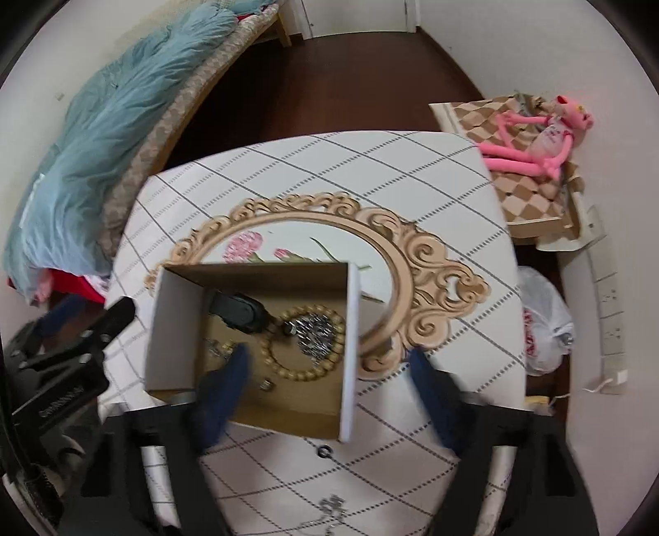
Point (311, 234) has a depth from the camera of 10 in.
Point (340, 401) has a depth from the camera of 8 in.
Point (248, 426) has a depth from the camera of 6 in.
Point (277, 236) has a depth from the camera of 11 in.
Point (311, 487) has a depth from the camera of 7 in.
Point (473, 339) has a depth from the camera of 8 in.
